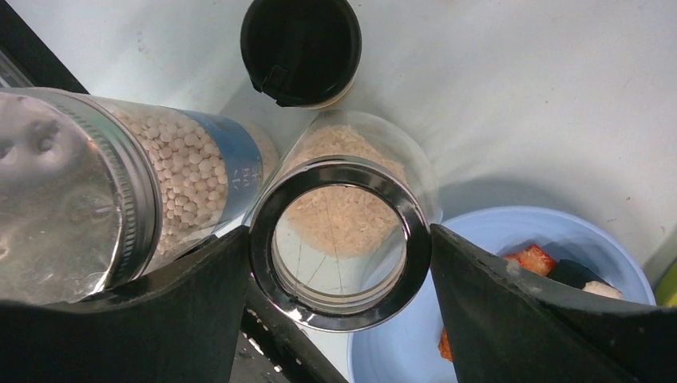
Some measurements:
Input: Should a rope on the blue plate seen at (495, 239) be pulled leftwards to centre it in the frame?
Output: yes
Input: If you counted objects on each side of the photo's vertical midline, which side's count, right or left, would leave out the blue plate seen at (495, 239)?
Output: left
